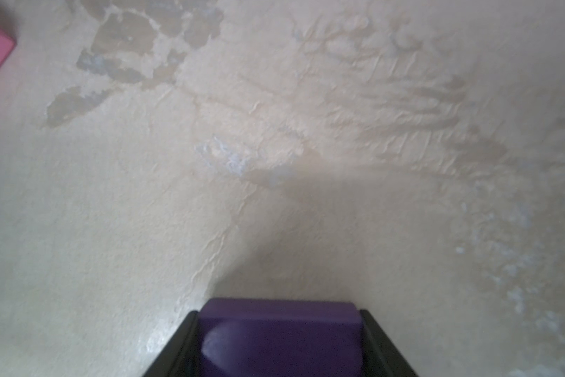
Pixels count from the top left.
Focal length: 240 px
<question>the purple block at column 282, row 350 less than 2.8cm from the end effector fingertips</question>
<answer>yes</answer>
